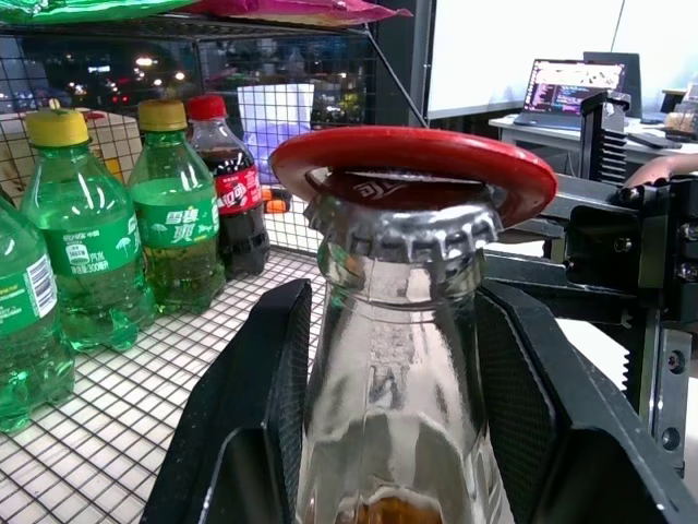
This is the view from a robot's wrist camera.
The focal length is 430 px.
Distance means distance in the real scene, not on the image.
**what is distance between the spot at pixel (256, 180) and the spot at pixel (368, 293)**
323 millimeters.

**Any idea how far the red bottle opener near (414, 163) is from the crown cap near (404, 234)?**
11 millimeters.

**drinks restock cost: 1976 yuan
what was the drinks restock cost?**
The drinks restock cost was 1976 yuan.

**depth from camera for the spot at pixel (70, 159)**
255 millimeters.

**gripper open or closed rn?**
Partly open, jaws around the glass bottle

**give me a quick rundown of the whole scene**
A clear glass bottle with a crimped metal cap and a red disc-shaped piece on top sits between two black gripper jaws. Green soda bottles with yellow caps and a dark cola bottle with a red cap stand on a wire rack to the left. A laptop is open on a desk in the background at right.

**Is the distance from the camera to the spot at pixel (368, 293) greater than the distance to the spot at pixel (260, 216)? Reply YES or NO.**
NO.

